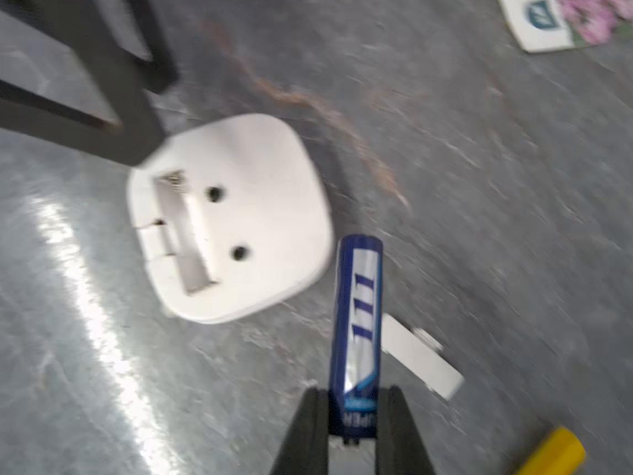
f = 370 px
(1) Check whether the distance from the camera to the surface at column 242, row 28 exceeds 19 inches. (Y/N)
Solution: N
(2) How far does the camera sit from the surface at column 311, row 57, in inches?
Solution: Roughly 9.4 inches.
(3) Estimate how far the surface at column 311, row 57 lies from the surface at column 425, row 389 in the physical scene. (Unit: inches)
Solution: Close to 8.2 inches.
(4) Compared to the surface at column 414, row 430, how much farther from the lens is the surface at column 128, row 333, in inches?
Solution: It's 5.3 inches farther away.
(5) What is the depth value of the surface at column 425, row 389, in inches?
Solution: About 8.8 inches from the camera.
